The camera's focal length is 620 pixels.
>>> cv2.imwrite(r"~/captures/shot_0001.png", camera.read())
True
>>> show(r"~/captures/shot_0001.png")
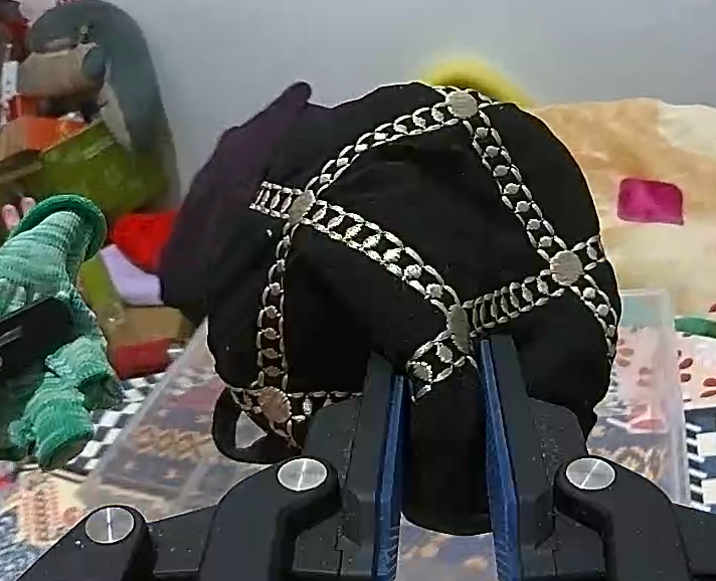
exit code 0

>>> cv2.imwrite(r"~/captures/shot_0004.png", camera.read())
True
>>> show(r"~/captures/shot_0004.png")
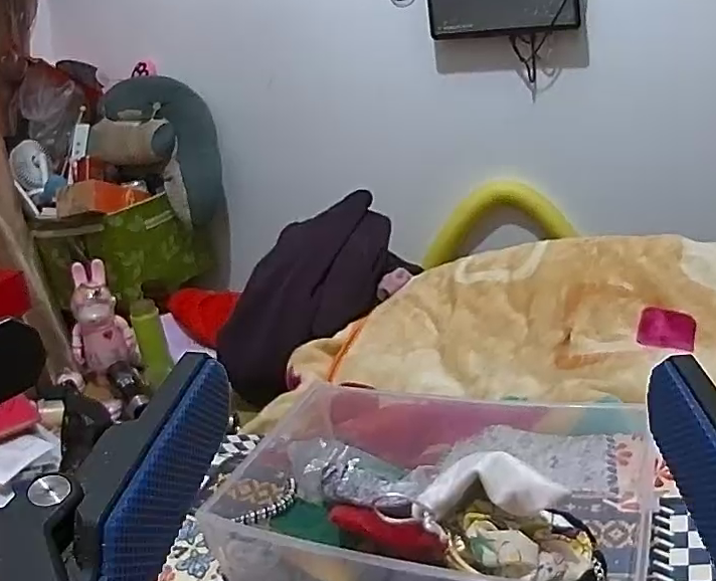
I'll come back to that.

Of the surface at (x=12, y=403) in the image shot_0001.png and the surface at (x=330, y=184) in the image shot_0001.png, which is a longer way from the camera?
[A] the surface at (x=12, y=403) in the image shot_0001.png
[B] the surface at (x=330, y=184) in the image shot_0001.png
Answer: A
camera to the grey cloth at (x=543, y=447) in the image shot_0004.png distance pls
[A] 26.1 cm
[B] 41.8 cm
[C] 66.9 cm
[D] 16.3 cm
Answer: B
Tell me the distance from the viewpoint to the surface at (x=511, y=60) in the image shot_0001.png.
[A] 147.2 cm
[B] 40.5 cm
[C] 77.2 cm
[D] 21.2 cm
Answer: A
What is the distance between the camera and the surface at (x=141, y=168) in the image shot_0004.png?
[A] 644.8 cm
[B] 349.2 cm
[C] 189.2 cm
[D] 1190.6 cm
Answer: C
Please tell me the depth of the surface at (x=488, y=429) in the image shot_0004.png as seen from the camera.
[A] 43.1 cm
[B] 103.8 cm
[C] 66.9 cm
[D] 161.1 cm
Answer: A
